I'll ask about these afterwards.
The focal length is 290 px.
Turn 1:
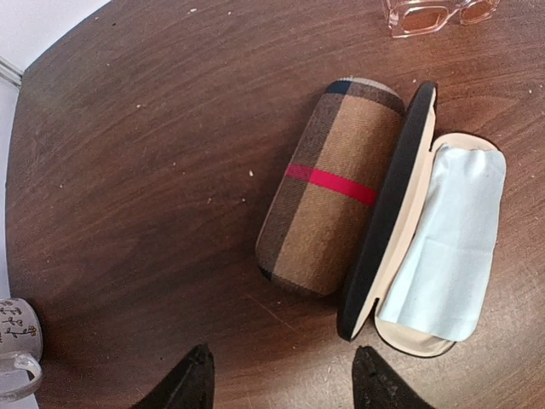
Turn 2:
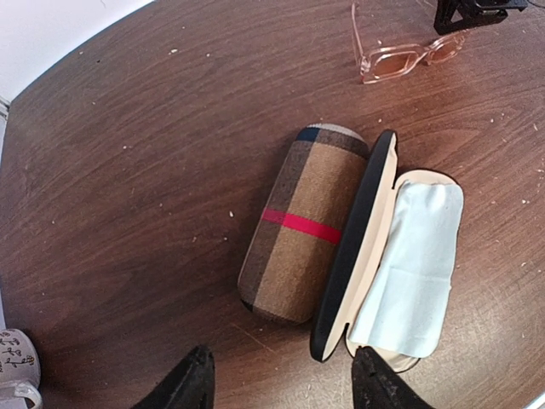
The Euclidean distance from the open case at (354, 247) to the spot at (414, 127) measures 160 millimetres.
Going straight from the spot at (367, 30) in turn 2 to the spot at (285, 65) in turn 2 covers 113 millimetres.
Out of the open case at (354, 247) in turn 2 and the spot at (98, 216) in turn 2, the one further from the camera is the spot at (98, 216) in turn 2.
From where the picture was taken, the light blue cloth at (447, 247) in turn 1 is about 173 millimetres away.
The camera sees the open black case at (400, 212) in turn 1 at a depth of 128 millimetres.
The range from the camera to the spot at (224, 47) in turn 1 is 254 millimetres.
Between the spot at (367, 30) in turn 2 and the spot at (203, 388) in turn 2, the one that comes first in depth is the spot at (203, 388) in turn 2.
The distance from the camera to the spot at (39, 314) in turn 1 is 238 millimetres.
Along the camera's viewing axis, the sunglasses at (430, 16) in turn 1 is 219 millimetres out.
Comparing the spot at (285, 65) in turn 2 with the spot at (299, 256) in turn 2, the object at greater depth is the spot at (285, 65) in turn 2.
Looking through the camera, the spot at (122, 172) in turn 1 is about 246 millimetres away.
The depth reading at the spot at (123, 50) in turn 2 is 331 millimetres.
